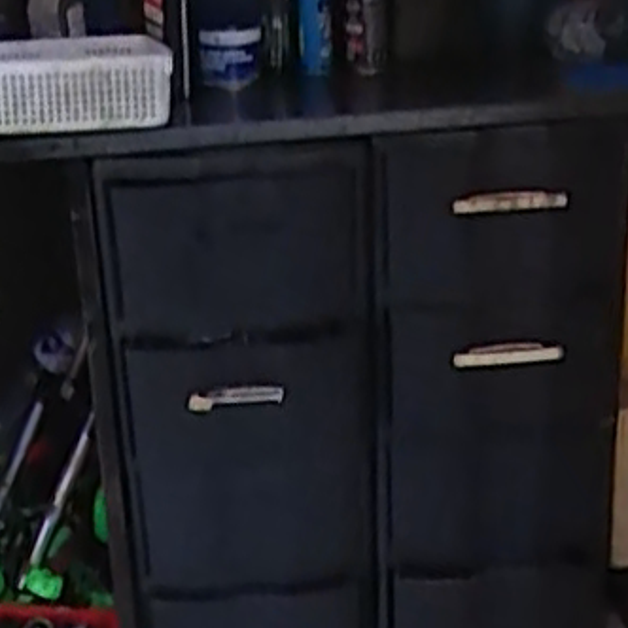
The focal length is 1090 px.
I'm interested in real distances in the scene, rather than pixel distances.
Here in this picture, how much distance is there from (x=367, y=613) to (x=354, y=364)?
15.07 inches

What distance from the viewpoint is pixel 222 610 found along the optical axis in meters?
1.500

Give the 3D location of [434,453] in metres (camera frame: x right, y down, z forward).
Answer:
(0.158, 0.183, 1.465)

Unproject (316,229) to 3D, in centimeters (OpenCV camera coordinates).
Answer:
(0.3, -10.3, 132.6)

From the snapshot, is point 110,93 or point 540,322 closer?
point 110,93

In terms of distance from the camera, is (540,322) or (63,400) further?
(63,400)

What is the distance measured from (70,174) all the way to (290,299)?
1.015 ft

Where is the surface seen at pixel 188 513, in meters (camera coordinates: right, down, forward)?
(-0.164, 0.259, 1.418)

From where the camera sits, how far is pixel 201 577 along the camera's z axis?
1463 millimetres

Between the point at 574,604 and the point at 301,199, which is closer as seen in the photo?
the point at 301,199

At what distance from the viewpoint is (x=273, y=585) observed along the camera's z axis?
1.488 metres

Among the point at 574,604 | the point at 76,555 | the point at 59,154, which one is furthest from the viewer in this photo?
the point at 76,555

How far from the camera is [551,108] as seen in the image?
130.8 centimetres

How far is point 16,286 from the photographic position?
1.679 meters

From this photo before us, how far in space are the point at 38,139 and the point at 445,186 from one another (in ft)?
1.595

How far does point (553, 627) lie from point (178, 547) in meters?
0.539

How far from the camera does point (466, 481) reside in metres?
1.477

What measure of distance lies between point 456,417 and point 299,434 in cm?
21.3

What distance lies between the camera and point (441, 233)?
53.45 inches

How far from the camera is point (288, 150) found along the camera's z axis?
1285mm

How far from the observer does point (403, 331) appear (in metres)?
1.397

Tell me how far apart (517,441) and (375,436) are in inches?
7.42

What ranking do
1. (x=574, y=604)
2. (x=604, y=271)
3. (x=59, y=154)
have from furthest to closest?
(x=574, y=604)
(x=604, y=271)
(x=59, y=154)
